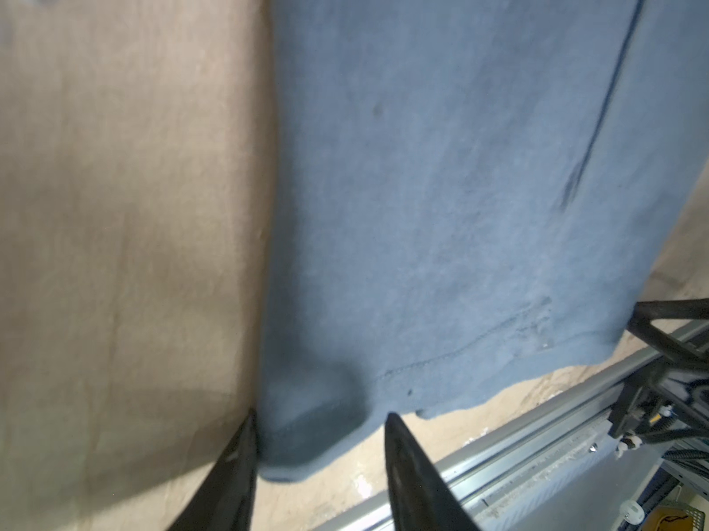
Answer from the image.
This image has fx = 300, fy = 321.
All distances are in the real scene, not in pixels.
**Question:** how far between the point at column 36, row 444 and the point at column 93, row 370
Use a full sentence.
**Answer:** The direct distance between the point at column 36, row 444 and the point at column 93, row 370 works out to 2.1 centimeters.

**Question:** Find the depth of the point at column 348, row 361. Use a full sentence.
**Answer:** The range from the camera to the point at column 348, row 361 is 9.5 centimeters.

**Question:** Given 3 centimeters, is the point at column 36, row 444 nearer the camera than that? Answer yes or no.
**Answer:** no

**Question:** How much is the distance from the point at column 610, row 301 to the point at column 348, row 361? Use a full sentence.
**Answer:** The estimated distance from the point at column 348, row 361 to the point at column 610, row 301 is 15.3 centimeters.

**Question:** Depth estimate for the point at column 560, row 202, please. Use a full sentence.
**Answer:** The range from the camera to the point at column 560, row 202 is 10.8 centimeters.

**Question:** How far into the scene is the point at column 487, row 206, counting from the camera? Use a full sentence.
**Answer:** In this image, the depth of the point at column 487, row 206 is roughly 9.0 centimeters.

